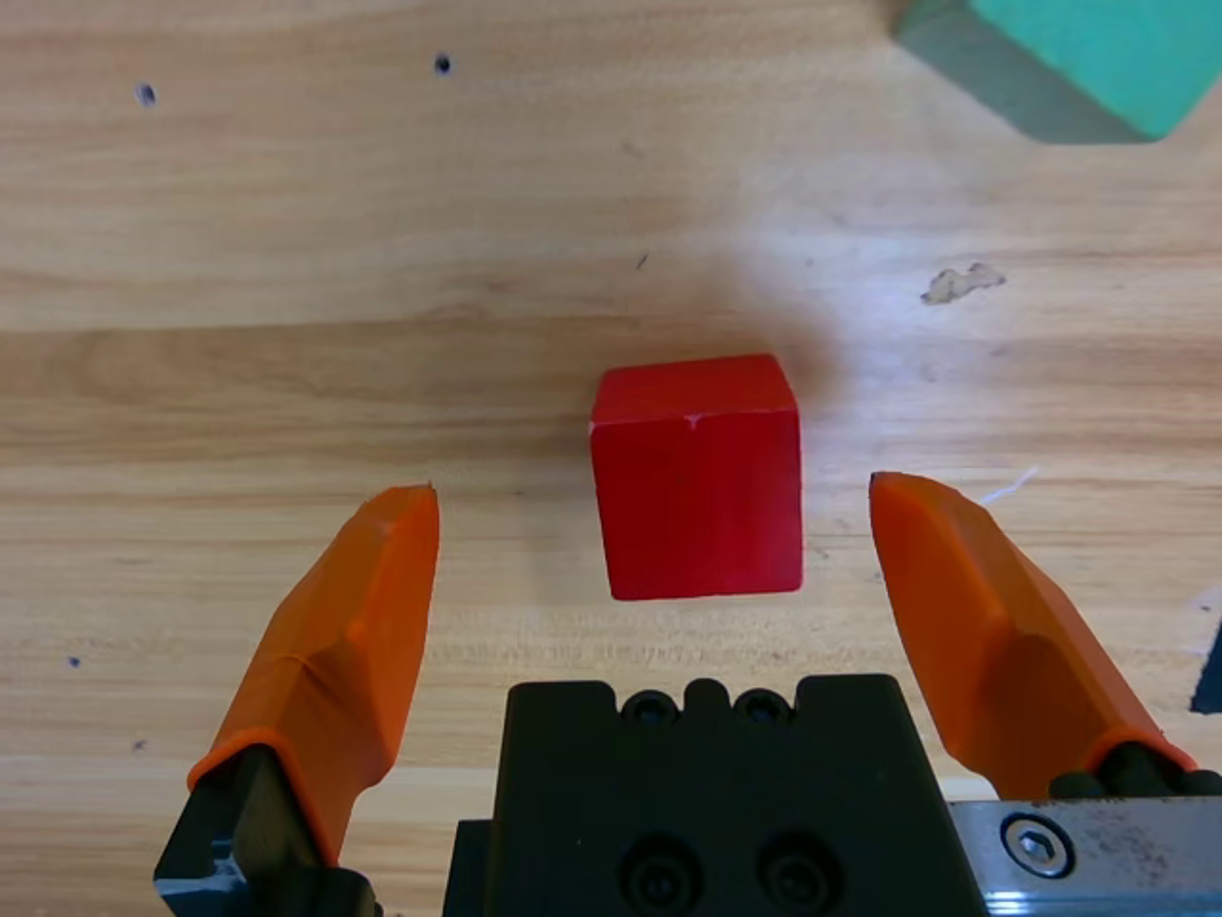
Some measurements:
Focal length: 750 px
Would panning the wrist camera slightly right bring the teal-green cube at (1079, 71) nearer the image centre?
Yes.

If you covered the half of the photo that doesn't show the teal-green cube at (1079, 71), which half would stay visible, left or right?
Right.

